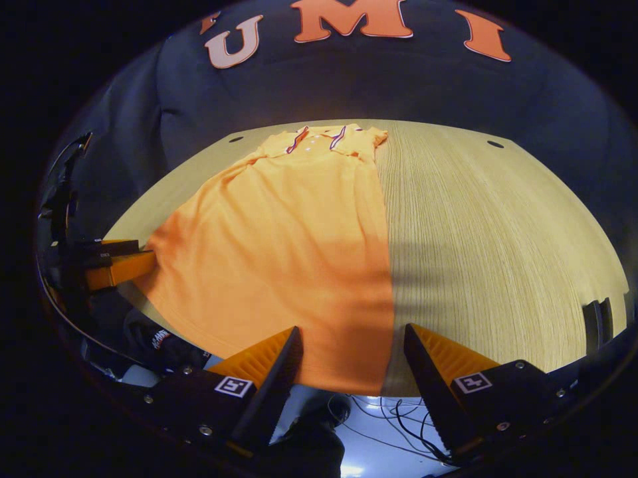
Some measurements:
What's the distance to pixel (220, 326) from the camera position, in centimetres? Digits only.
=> 15.3
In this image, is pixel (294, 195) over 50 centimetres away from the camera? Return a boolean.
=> false
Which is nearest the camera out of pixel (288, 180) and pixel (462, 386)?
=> pixel (462, 386)
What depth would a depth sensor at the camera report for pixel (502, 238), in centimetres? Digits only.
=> 16.9
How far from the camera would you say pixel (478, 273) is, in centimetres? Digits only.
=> 14.8
